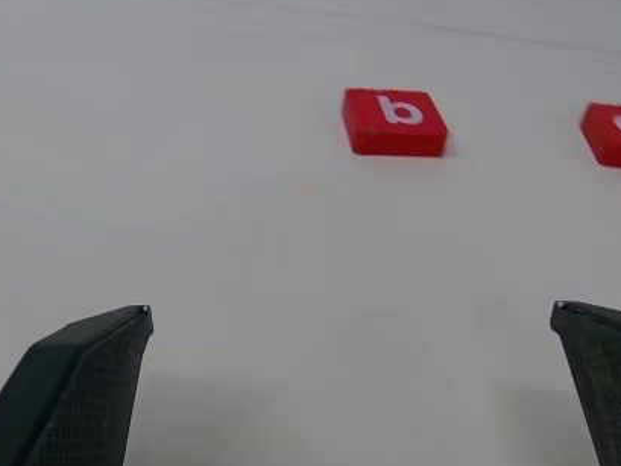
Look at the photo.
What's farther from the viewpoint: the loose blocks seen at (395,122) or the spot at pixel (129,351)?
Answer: The loose blocks seen at (395,122)
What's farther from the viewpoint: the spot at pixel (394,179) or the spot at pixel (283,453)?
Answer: The spot at pixel (394,179)
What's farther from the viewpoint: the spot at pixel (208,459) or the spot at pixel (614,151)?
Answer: The spot at pixel (614,151)
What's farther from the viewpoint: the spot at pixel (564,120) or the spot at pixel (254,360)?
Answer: The spot at pixel (564,120)
